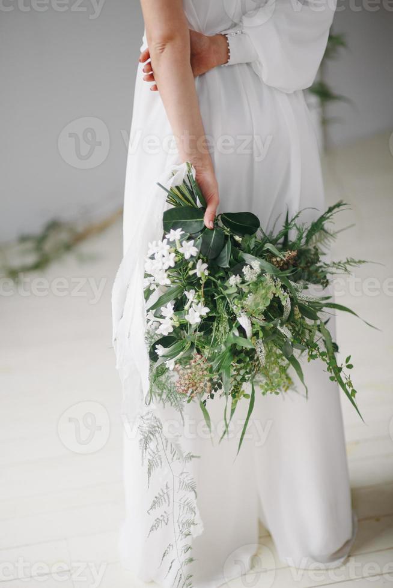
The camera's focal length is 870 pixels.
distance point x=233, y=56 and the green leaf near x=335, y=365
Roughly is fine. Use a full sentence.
The distance from point x=233, y=56 to the green leaf near x=335, y=365 is 2 feet.
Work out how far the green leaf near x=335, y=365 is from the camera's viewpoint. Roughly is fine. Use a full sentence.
From the lens, the green leaf near x=335, y=365 is about 5 feet away.
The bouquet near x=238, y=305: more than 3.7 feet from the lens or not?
yes
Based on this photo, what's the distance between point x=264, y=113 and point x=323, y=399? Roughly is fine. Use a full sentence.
The direct distance between point x=264, y=113 and point x=323, y=399 works out to 2 feet.
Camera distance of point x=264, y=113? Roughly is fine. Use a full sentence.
Point x=264, y=113 lies at roughly 6 feet from the camera.
